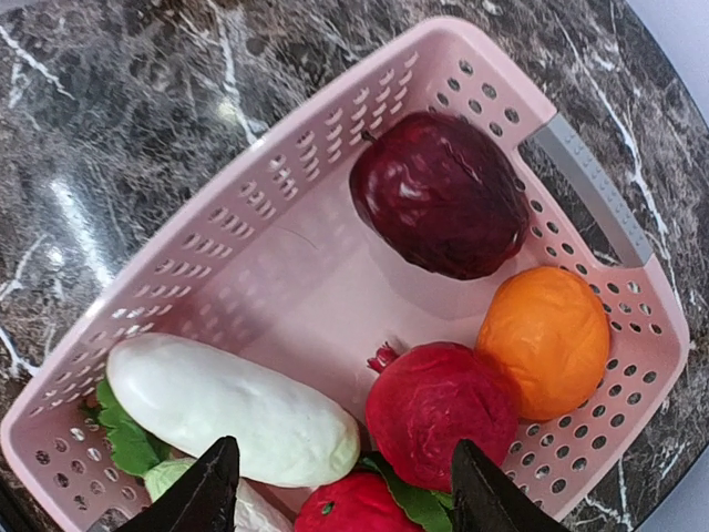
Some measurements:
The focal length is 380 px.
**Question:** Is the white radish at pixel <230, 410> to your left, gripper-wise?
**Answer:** Yes

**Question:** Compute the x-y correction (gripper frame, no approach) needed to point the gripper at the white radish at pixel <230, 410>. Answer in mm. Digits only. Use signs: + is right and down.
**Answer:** (-50, 36)

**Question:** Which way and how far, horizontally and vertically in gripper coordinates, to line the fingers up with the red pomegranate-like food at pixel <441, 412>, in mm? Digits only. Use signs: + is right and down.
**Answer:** (39, 27)

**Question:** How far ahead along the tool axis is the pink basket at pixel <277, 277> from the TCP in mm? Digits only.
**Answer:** 122

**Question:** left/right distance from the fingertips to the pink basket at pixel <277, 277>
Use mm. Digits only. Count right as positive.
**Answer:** -38

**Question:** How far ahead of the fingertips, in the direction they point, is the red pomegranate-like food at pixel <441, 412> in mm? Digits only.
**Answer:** 41

